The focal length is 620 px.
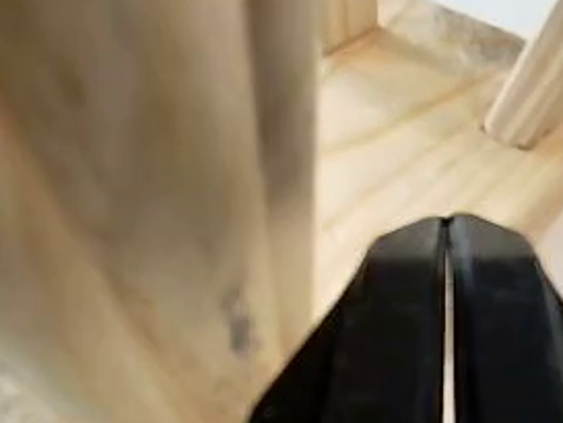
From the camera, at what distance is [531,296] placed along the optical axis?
6.9 cm

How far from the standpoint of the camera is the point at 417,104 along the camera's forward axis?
223mm

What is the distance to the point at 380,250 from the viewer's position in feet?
0.27

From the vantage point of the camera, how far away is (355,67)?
0.24 meters

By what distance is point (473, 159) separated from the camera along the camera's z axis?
0.20 meters

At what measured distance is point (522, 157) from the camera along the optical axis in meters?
0.20

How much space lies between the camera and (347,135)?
215 mm

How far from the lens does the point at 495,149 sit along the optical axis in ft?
0.66

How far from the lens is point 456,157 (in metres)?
0.20
